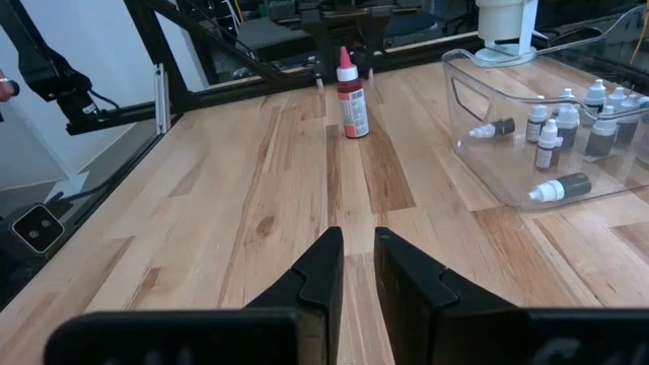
Estimate the straight-line distance from the gripper tips to the red bottle at 350,82.
Answer: 350 mm
Give me the side offset to the small bottle at 573,186, measured from the fingertips.
Answer: 199 mm to the right
In gripper-forward terms, how far away is the small bottle at 573,186 from the tips?
Answer: 162 mm
